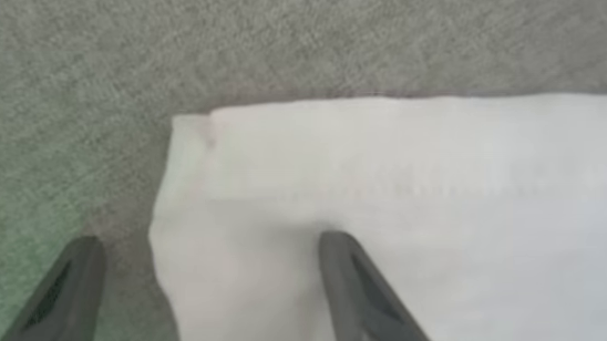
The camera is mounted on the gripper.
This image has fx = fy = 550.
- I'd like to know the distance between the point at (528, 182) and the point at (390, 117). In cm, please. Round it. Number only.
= 3
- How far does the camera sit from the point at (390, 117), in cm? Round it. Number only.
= 12
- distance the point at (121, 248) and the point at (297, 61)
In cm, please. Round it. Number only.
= 6
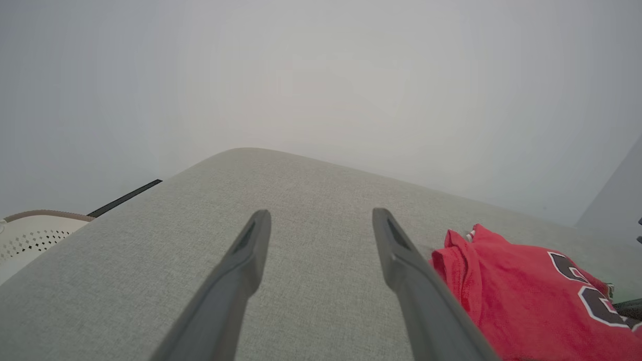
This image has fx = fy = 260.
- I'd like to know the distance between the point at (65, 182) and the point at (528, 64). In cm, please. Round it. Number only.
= 128
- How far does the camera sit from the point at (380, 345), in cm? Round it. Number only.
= 23
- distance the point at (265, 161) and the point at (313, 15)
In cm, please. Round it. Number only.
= 38
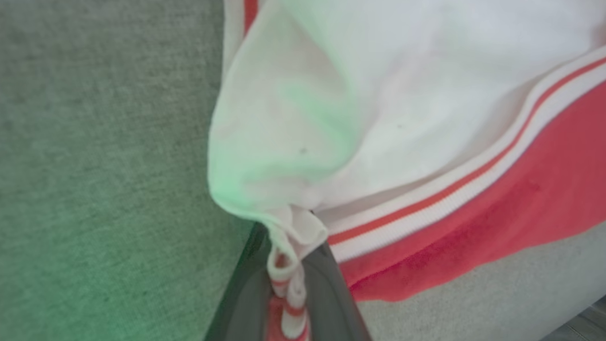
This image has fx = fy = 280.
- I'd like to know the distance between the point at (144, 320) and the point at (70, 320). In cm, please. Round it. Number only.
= 2
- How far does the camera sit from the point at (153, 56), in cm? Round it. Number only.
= 6
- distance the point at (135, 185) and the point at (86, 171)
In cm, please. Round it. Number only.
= 1
